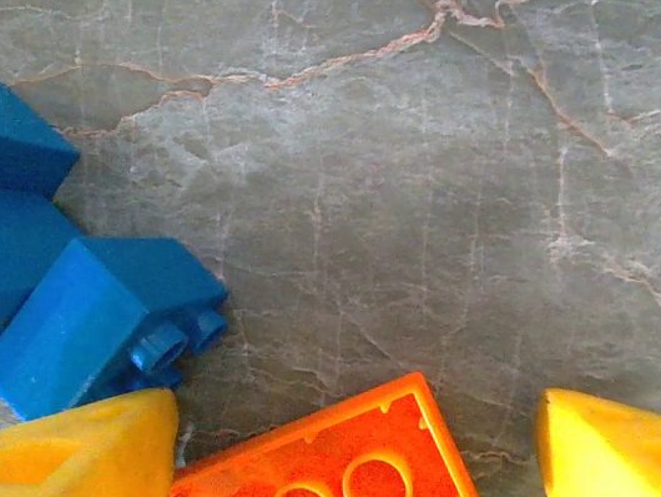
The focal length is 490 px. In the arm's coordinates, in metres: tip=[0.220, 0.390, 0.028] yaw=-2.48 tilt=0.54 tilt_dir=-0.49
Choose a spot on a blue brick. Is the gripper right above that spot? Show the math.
Blue brick: at (119, 307)
Going straight down, the gripper lands at: (360, 408)
Offset right in the picture ≈ -0.035 m
Offset up in the picture ≈ 0.021 m
Picture right, in the arm's axes = (cos(yaw), sin(yaw)) = (cos(-2.48), sin(-2.48)) = (-0.789, -0.614)
Picture up, in the arm's axes = (-sin(yaw), cos(yaw)) = (0.614, -0.789)
Move = offset right * picture right + offset up * picture up = -0.035 * (-0.789, -0.614) + 0.021 * (0.614, -0.789) = (0.041, 0.005) m
Goal = tip + move = (0.220, 0.390) + (0.041, 0.005) = (0.261, 0.395) m
Length of the move = sqrt(0.041^2 + 0.005^2) = 0.041 m
Lined up (within 0.02 m)? 0.041 >= 0.02, so no
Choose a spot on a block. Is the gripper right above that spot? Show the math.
Block: at (371, 463)
Going straight down, the gripper lands at: (360, 408)
Offset right in the picture ≈ 0.002 m
Offset up in the picture ≈ -0.012 m
Picture right, in the arm's axes = (cos(yaw), sin(yaw)) = (cos(-2.48), sin(-2.48)) = (-0.789, -0.614)
Picture up, in the arm's axes = (-sin(yaw), cos(yaw)) = (0.614, -0.789)
Move = offset right * picture right + offset up * picture up = 0.002 * (-0.789, -0.614) + (-0.012) * (0.614, -0.789) = (-0.009, 0.008) m
Goal = tip + move = (0.220, 0.390) + (-0.009, 0.008) = (0.211, 0.398) m
Length of the move = sqrt((-0.009)^2 + 0.008^2) = 0.012 m
Lined up (within 0.02 m)? 0.012 < 0.02, so yes
